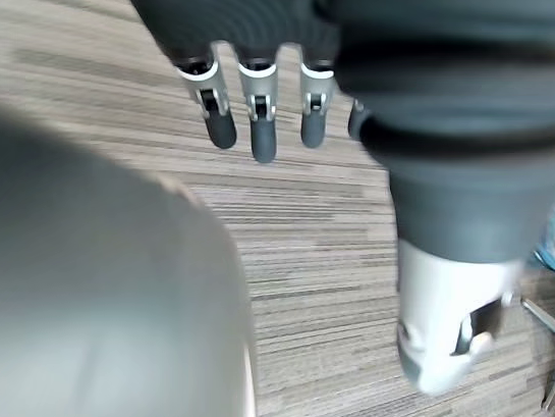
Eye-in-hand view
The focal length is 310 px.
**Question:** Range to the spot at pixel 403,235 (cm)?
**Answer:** about 6.9 centimetres

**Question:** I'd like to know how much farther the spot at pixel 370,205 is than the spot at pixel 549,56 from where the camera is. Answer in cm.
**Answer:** about 71.5 centimetres

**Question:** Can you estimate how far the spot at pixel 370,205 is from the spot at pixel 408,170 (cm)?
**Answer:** about 72.9 centimetres

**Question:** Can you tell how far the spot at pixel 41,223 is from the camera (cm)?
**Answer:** about 12.0 centimetres

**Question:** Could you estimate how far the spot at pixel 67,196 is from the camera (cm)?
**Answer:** about 13.5 centimetres

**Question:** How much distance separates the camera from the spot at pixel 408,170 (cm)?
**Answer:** about 5.5 centimetres

